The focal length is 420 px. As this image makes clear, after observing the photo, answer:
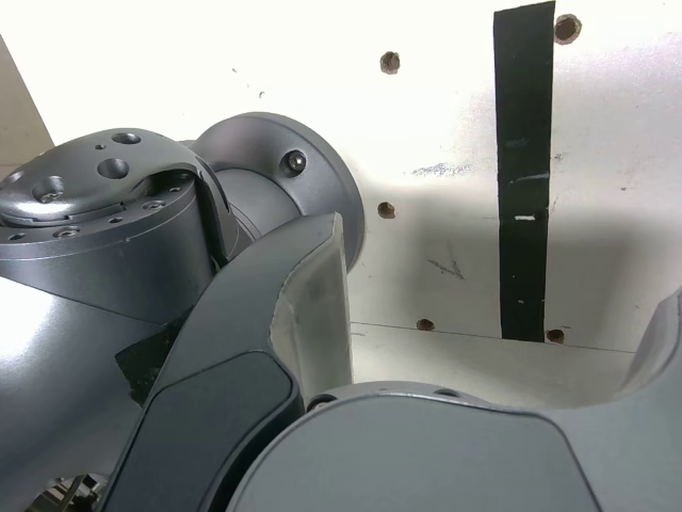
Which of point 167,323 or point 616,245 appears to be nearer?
point 167,323

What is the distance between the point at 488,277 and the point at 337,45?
0.416 feet

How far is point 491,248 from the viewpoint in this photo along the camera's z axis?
19.4 cm

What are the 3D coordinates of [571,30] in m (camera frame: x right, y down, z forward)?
(0.081, -0.078, 0.143)

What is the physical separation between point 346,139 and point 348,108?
1.4 centimetres

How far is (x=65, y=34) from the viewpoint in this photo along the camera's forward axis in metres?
0.228

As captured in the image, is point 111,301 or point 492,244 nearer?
point 111,301

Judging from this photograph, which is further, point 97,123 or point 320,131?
point 97,123

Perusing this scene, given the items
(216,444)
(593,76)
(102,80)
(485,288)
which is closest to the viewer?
(216,444)

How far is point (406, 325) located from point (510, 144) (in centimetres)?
11.3

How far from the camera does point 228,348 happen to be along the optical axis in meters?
0.076

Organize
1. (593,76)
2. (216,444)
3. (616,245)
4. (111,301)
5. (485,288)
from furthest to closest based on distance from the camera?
(485,288) > (616,245) > (593,76) > (111,301) > (216,444)

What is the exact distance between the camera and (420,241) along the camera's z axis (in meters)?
0.206

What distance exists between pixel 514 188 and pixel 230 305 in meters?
0.139

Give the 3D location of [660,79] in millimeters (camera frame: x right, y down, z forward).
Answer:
(110, -60, 140)

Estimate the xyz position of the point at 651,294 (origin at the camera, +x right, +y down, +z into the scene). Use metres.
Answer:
(0.134, 0.016, 0.176)

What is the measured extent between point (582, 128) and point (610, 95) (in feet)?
0.044

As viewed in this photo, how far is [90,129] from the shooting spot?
0.257 metres

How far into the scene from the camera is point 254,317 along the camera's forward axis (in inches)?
3.21

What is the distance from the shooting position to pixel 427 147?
18.2cm

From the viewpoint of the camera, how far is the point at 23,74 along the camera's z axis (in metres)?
0.255

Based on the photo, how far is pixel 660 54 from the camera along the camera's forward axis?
0.451ft

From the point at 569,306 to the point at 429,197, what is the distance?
0.271 feet
